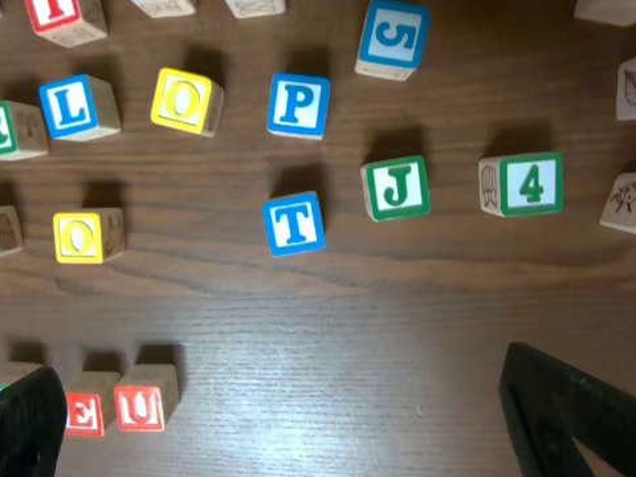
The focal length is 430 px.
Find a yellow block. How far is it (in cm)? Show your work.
Position in the image: (186, 88)
Opposite edges: (175, 127), (188, 73)
Apparent size = √((188 - 175)² + (127 - 73)²) = 56 px
True size ≈ 2.9 cm
Depth = focal length × true size / apparent size = 430 × 2.9 / 56 = 22.3 cm
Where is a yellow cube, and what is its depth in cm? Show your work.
Position in the image: (89, 231)
Opposite edges: (87, 209), (91, 262)
Apparent size = √((91 - 87)² + (262 - 209)²) = 53 px
True size ≈ 3.1 cm
Depth = focal length × true size / apparent size = 430 × 3.1 / 53 = 25.2 cm
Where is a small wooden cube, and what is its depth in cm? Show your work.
Position in the image: (147, 386)
Opposite edges: (147, 365), (147, 431)
Apparent size = 431 - 365 = 66 px
True size ≈ 4.0 cm
Depth = focal length × true size / apparent size = 430 × 4.0 / 66 = 26.1 cm
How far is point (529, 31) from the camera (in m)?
0.231
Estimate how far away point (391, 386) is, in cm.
27.2
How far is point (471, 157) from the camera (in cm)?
24.5
